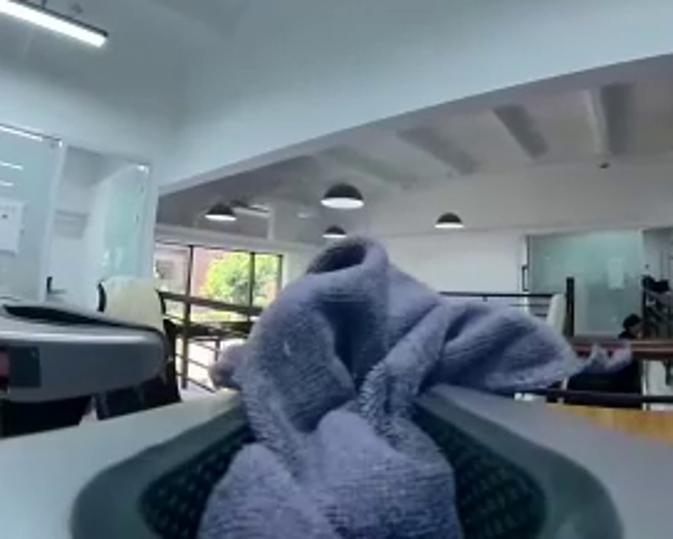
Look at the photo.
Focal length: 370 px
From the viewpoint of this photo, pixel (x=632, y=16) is 1.09 metres away.
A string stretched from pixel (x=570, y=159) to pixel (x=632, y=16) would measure 5.04 metres.
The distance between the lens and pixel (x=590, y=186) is 5.22 metres.
